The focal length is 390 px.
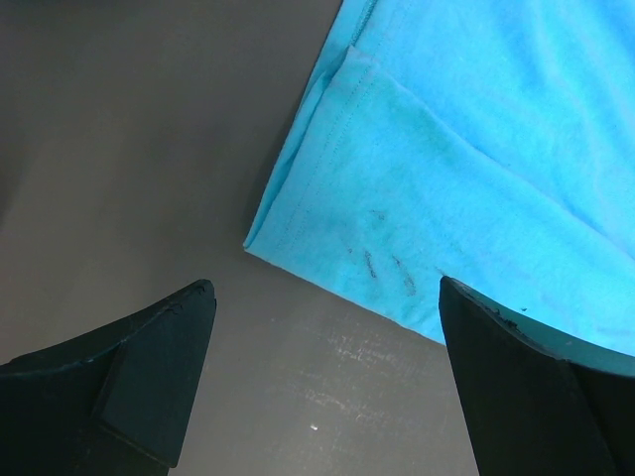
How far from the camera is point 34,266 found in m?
0.178

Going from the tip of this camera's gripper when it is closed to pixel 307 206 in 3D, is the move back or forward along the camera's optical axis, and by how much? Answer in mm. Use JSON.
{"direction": "forward", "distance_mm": 47}

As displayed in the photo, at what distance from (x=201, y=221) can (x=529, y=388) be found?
0.519 feet

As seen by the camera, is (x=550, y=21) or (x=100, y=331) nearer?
(x=100, y=331)

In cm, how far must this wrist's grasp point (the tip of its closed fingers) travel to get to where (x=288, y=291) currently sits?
6.0

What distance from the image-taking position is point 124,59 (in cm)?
18.1

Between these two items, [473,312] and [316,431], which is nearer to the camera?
[473,312]

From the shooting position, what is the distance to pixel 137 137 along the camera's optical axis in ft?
0.606

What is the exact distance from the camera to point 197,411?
0.198 meters

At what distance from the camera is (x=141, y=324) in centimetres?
9.7

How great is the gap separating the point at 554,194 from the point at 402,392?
0.151 m

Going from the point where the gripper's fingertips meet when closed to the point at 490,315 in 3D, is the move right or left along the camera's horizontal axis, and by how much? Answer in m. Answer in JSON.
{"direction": "right", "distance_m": 0.044}

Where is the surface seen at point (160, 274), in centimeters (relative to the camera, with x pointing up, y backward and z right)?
(-1.8, -19.0, -8.0)

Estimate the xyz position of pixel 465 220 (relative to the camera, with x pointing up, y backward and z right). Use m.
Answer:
(0.010, -0.220, 0.081)

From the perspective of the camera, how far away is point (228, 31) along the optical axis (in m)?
0.191

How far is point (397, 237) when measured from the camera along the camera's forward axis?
21.3cm

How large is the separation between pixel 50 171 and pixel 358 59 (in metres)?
0.154

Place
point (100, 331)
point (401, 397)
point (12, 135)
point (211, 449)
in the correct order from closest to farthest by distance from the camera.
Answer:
point (100, 331) < point (12, 135) < point (211, 449) < point (401, 397)

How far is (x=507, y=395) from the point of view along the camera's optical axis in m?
0.092

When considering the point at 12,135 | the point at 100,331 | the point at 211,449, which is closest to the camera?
the point at 100,331

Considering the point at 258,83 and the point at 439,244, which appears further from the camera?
the point at 439,244

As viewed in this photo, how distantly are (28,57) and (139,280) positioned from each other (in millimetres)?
112

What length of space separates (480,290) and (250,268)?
133 mm

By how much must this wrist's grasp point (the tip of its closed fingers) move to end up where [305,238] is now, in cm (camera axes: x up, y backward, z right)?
(1.9, -4.9, -1.0)

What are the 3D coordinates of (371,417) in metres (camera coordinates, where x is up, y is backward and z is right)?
(-0.102, -0.220, 0.028)

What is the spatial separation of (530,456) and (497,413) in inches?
0.62

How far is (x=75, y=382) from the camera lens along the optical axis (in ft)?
0.224
